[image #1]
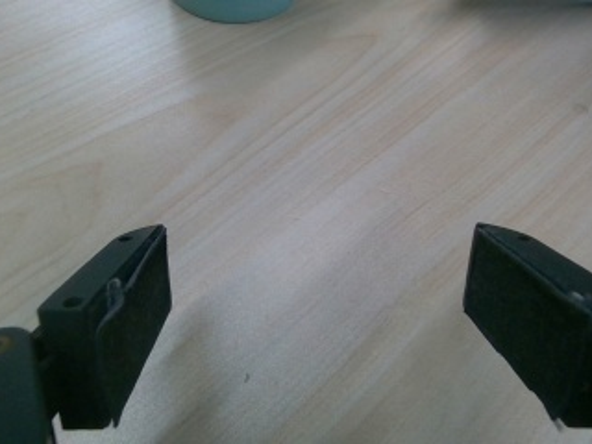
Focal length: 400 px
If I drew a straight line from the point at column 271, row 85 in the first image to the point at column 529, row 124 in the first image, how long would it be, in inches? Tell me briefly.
Looks like 4 inches.

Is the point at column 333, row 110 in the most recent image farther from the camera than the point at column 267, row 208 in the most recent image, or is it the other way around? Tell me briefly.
My answer is the point at column 333, row 110 in the most recent image.

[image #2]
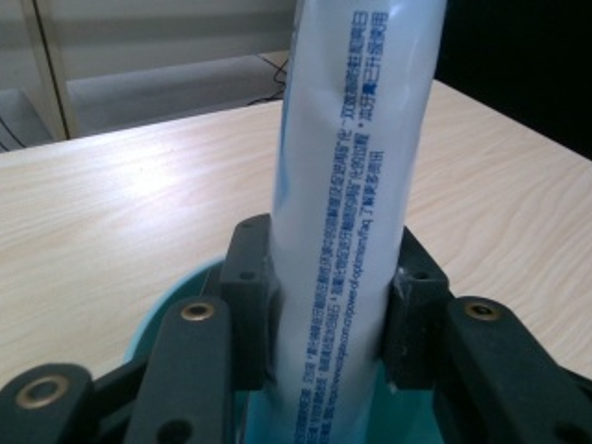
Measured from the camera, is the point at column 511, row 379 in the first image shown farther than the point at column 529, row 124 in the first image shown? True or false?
False

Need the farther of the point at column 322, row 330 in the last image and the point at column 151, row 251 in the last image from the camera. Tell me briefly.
The point at column 151, row 251 in the last image lies farther out.

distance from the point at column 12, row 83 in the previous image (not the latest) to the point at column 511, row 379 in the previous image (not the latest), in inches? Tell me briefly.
Somewhere around 8 inches.

